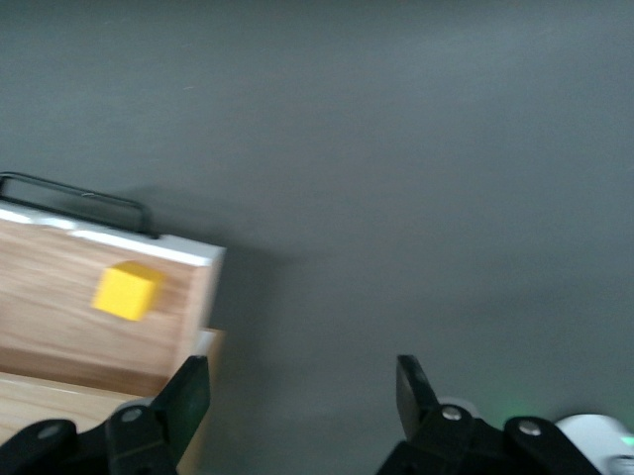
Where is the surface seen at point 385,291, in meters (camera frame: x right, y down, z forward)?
(0.105, 0.083, 0.607)

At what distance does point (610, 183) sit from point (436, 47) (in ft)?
1.148

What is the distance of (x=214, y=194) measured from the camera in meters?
0.566

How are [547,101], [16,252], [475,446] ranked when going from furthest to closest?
[547,101]
[16,252]
[475,446]

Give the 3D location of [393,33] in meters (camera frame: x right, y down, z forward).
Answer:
(0.105, -0.292, 0.539)

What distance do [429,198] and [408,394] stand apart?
489 millimetres

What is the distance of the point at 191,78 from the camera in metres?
0.535

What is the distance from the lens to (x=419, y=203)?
585 mm

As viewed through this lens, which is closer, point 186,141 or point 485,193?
point 186,141

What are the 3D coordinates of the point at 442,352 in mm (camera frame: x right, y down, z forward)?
(203, 189, 632)

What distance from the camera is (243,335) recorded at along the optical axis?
60.8 cm

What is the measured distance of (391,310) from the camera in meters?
0.613

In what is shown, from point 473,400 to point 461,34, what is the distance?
1.914 feet

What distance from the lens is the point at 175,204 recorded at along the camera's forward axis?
565 mm

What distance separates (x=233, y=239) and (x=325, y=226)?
0.141 meters

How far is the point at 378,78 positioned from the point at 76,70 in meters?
0.422

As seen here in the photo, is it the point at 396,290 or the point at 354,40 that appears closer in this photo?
the point at 354,40

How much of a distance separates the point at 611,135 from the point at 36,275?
0.824m

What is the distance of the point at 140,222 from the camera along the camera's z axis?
56.6 centimetres

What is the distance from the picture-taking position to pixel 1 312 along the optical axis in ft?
1.508

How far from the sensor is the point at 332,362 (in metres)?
0.624

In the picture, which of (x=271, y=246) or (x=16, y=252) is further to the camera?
(x=271, y=246)

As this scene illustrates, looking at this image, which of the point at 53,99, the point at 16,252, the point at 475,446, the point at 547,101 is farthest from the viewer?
the point at 547,101
